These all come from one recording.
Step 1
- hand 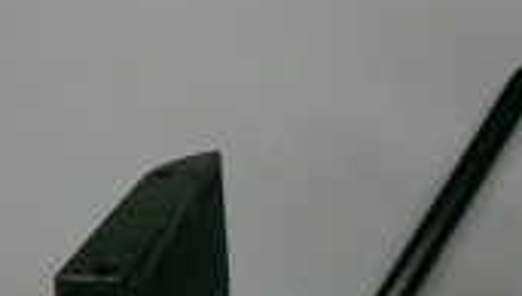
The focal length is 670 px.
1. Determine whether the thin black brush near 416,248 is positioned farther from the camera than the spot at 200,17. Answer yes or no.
no
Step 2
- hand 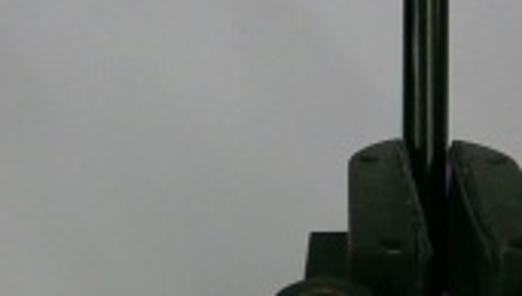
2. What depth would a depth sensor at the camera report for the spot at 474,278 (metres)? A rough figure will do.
0.08 m
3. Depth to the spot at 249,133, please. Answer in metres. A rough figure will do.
0.23 m
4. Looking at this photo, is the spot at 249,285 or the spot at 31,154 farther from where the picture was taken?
the spot at 31,154
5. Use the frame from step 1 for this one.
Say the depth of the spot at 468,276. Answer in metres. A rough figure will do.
0.14 m
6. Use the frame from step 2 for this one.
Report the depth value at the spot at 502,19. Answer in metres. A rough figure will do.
0.22 m
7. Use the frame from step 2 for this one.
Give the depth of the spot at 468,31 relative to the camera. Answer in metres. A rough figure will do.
0.22 m
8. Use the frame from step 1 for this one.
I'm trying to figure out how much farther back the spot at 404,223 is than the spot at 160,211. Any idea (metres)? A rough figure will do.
0.07 m
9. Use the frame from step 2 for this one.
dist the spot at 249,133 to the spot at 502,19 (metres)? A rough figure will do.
0.09 m
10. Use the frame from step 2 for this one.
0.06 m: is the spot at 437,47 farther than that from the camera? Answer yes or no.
yes
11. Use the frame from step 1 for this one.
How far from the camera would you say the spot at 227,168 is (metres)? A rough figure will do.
0.16 m
